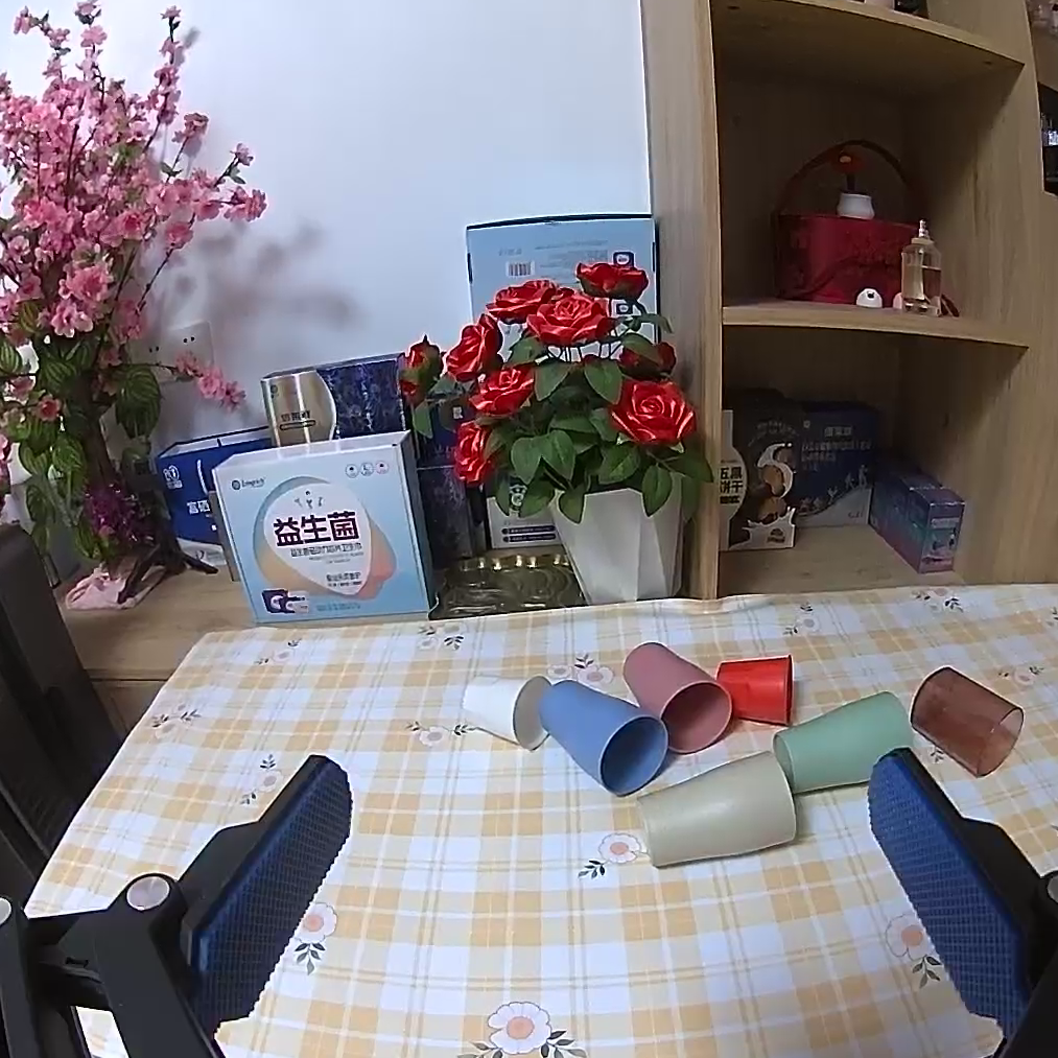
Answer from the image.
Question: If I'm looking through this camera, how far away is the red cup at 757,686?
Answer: 56.2 cm

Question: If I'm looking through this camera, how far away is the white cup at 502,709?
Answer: 54.4 cm

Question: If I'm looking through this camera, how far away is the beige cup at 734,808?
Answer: 42.1 cm

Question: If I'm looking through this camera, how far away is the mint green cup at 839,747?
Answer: 47.7 cm

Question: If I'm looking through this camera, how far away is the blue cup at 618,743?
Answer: 53.3 cm

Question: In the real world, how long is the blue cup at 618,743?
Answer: 11.8 cm

